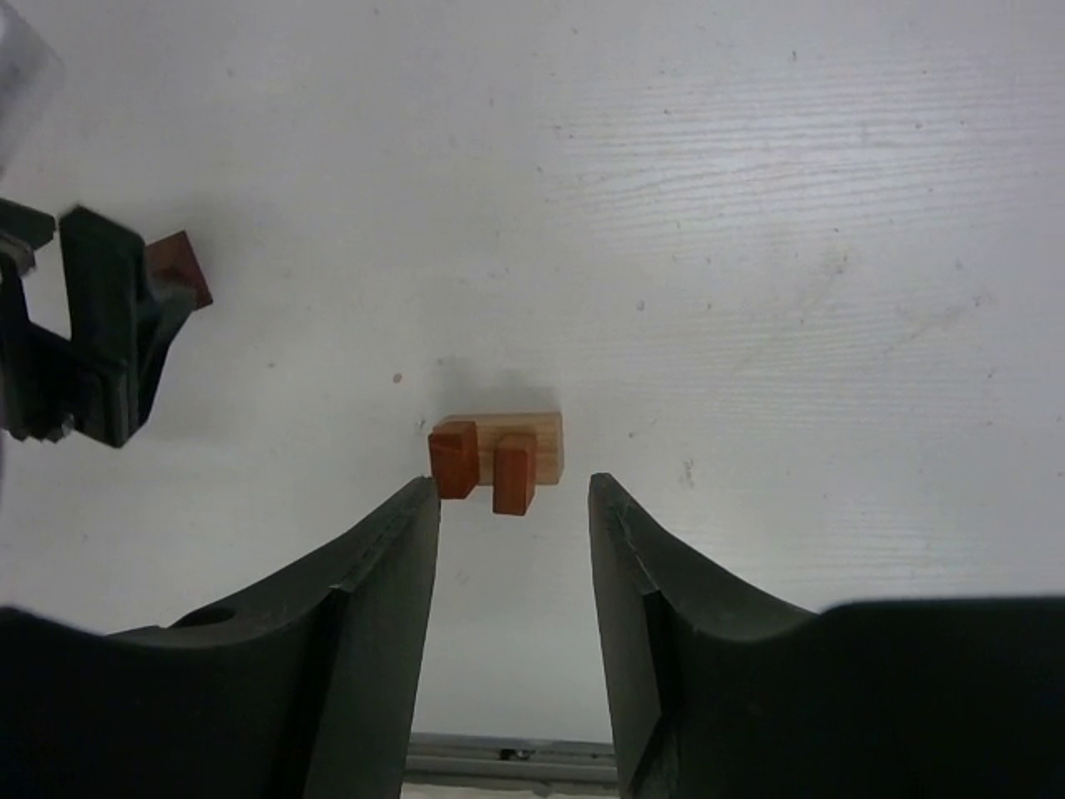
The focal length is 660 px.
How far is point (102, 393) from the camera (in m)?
0.237
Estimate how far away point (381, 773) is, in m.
0.091
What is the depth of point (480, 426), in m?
0.311
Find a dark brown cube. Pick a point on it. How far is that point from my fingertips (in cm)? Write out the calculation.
Where the fingertips would meet: at (512, 489), depth ≈ 14.9 cm
Dark brown cube: at (453, 441), depth ≈ 28.4 cm
Forward = object depth − fingertip depth = 28.4 − 14.9 = 13.5 cm
Right of the fingertips ≈ -3.0 cm
Down from the fingertips ≈ -0.3 cm
Straight-line distance = √(forward² + right² + down²) = √(13.5² + (-3.0)² + (-0.3)²) = 13.8 cm
